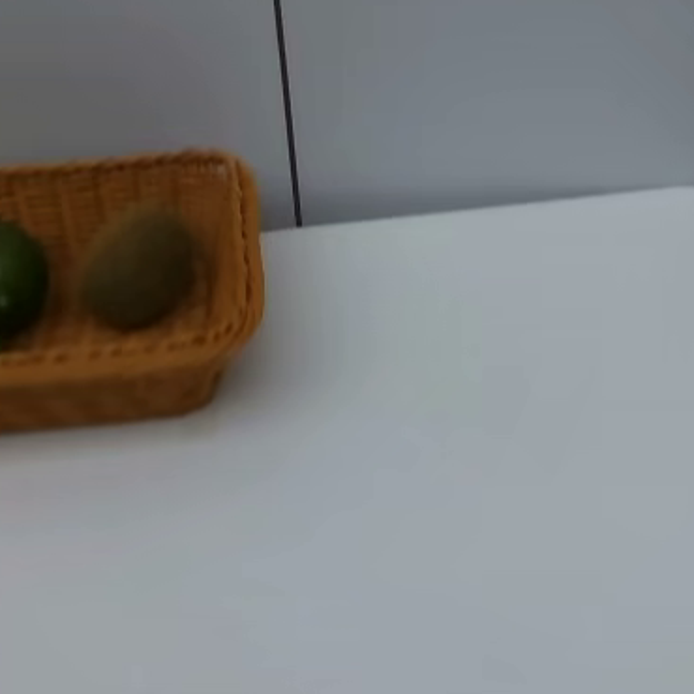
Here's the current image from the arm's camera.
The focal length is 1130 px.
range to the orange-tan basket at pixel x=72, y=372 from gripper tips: 42.8 cm
